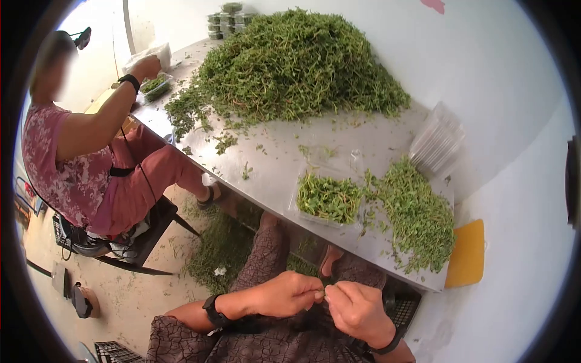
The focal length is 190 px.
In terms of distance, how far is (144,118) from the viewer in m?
0.401

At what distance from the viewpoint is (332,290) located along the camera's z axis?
23.8 centimetres

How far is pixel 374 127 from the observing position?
51.6 centimetres

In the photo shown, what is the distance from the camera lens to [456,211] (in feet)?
2.907

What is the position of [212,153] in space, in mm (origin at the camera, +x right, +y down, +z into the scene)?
(-188, -63, 377)

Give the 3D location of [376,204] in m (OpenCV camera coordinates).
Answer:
(0.175, 0.050, 0.383)

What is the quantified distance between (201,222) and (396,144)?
1.092 m

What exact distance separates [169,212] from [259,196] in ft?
1.785

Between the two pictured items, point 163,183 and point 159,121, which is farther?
point 163,183

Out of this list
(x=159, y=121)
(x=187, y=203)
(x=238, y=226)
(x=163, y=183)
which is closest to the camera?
(x=159, y=121)

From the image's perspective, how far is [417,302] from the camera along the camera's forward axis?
662 millimetres

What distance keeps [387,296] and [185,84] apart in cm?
138.8

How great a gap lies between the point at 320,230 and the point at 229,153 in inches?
9.73

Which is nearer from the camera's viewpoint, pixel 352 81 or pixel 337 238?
pixel 337 238

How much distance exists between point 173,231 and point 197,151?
863 mm

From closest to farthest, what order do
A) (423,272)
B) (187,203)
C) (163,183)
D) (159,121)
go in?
(423,272)
(159,121)
(163,183)
(187,203)

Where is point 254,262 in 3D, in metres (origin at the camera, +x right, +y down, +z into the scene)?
(-0.112, 0.206, 0.439)

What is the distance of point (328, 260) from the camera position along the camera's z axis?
0.782m

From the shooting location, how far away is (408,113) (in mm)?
606

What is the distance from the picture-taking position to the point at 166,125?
39.6 centimetres

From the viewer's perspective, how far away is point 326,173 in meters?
0.396

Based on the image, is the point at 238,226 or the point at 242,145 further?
the point at 238,226

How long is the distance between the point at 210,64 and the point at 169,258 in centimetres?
106.9
